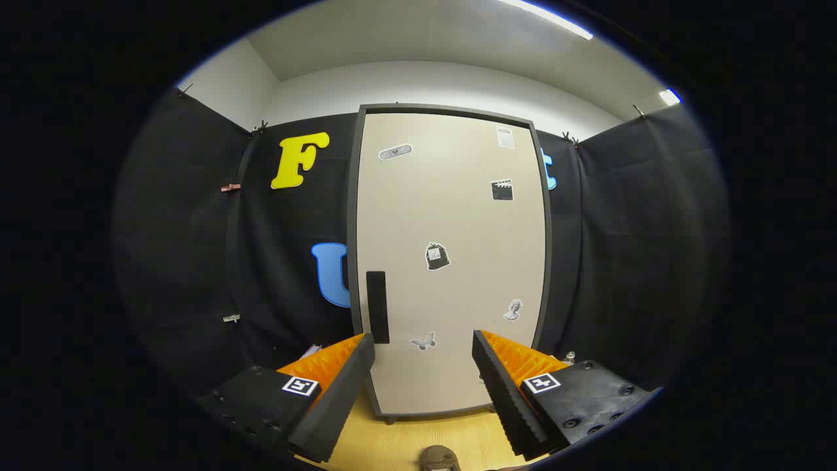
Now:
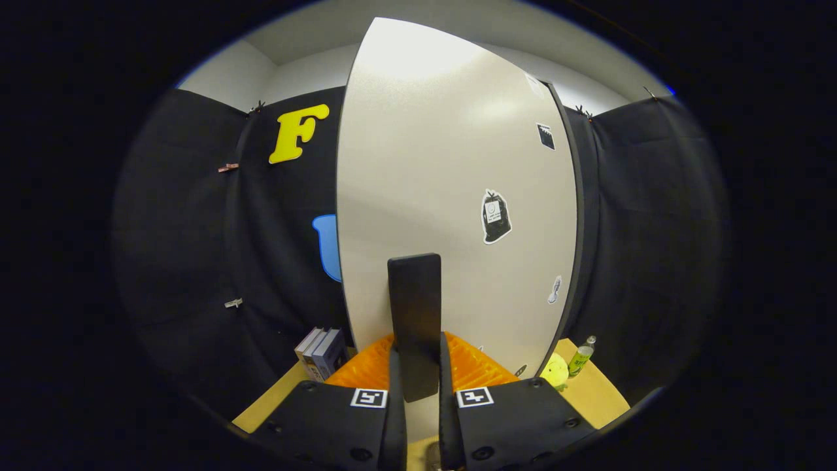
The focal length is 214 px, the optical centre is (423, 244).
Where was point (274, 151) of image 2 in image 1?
[276, 176]
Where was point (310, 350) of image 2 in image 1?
hidden
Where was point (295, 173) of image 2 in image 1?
[294, 200]
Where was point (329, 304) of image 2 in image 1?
[323, 325]
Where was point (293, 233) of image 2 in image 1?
[291, 258]
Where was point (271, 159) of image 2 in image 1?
[272, 185]
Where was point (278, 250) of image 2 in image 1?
[277, 272]
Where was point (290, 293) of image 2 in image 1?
[287, 313]
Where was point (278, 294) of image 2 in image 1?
[276, 313]
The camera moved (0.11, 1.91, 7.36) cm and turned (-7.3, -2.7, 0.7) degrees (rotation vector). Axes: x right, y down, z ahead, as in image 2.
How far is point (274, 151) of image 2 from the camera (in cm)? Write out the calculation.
Same point in image 1: (276, 176)
Lens distortion: too large to triangulate
Depth by eye ≈ 69.8 cm
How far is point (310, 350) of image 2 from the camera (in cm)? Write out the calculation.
Same point in image 1: hidden, so can't triangulate
Depth by eye ≈ 42.7 cm
